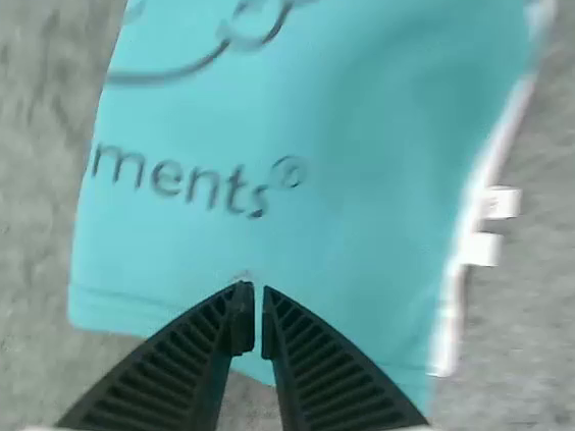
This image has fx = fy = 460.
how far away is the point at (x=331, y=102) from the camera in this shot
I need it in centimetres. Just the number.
20.8
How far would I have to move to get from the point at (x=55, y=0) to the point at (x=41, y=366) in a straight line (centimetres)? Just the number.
18.9
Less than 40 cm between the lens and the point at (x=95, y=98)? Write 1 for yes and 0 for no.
1
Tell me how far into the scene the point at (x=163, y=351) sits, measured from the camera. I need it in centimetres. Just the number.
10.2
